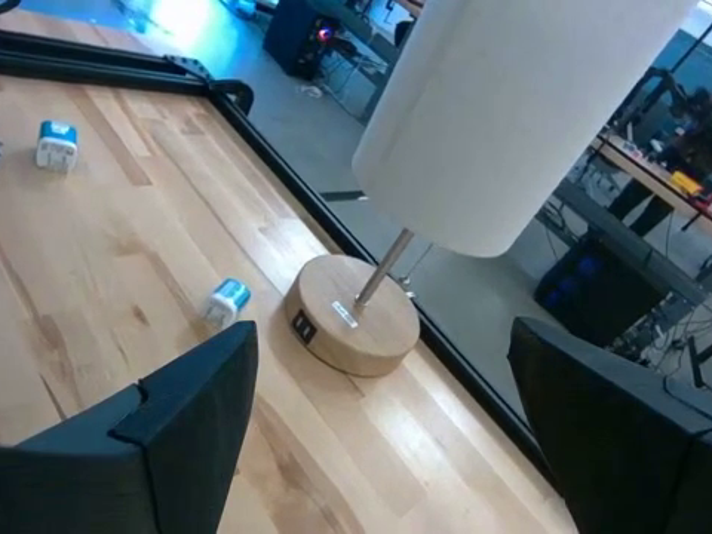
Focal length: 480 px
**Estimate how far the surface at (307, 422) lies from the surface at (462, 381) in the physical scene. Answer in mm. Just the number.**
206

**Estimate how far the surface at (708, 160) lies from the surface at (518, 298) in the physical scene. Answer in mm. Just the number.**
1283

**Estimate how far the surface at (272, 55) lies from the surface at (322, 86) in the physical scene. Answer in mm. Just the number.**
446

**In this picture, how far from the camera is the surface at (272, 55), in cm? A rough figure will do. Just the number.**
362

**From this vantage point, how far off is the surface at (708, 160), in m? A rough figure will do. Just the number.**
2.68

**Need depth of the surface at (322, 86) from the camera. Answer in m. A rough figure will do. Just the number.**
3.64

